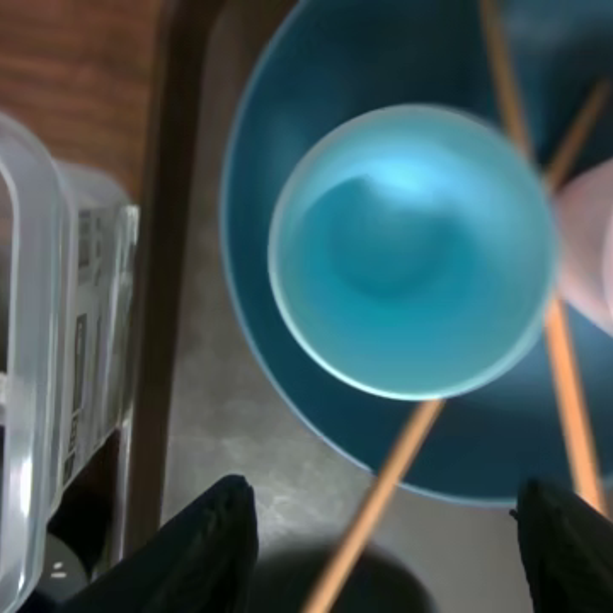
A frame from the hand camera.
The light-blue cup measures 76 millimetres across.
